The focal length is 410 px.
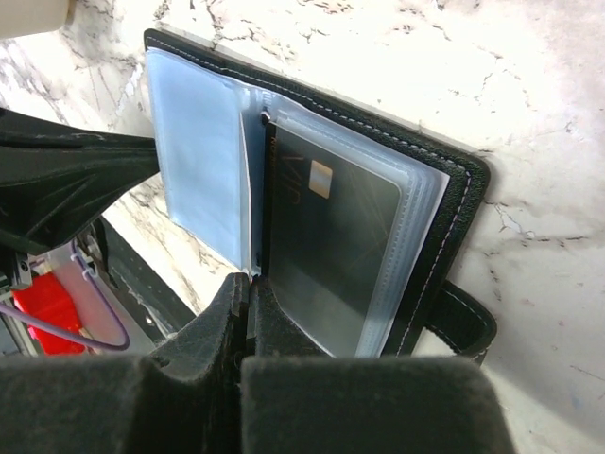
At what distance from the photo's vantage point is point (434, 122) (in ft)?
0.363

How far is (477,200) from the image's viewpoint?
4.21 inches

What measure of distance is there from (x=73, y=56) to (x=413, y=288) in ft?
0.892

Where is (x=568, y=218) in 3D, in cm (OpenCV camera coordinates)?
(6.0, -0.2, 9.8)

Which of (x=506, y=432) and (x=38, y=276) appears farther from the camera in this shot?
(x=38, y=276)

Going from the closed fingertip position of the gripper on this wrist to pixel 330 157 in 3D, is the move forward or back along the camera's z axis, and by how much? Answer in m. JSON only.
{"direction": "back", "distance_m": 0.020}

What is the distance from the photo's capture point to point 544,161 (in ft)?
0.318

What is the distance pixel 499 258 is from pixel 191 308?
23.6 centimetres

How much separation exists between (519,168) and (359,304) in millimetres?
68

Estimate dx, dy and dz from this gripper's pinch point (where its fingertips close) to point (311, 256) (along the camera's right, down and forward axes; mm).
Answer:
(22, -9, 7)

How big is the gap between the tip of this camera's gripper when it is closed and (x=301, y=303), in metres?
0.033

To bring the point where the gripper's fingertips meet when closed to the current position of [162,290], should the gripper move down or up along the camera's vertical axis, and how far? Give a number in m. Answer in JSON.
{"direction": "down", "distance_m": 0.034}

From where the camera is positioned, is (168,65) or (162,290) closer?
(168,65)

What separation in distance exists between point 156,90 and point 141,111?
0.055 metres

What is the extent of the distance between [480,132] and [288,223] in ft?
0.249

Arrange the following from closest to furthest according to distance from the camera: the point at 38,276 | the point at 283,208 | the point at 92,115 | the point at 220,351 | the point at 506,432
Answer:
the point at 506,432 → the point at 220,351 → the point at 283,208 → the point at 92,115 → the point at 38,276

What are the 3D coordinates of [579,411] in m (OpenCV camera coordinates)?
(0.074, 0.050, 0.116)

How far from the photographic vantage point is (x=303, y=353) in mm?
78

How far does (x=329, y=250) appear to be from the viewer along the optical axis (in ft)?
0.481

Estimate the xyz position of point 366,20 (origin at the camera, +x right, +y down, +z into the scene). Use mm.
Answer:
(17, -56, 112)

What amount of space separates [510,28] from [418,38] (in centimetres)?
2.1

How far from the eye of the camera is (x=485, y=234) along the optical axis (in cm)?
11.4

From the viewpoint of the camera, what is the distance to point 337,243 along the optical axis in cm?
14.2

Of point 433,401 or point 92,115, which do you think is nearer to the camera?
point 433,401

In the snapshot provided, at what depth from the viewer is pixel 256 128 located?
5.90 inches

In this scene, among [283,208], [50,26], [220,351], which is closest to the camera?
[220,351]

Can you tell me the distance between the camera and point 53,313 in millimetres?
703
